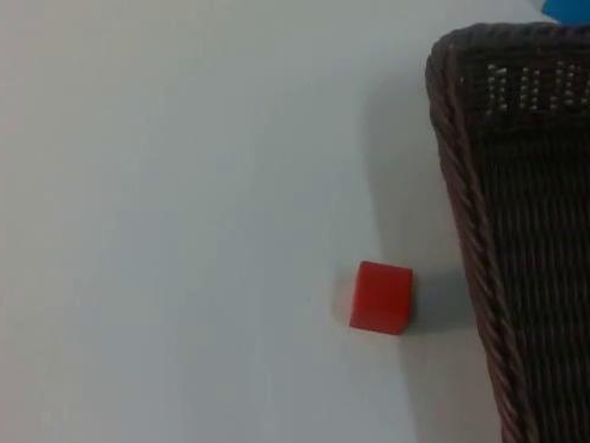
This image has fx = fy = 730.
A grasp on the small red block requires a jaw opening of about 3.0 cm.
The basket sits 46.9 cm from the camera.
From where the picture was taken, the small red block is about 38.5 cm away.
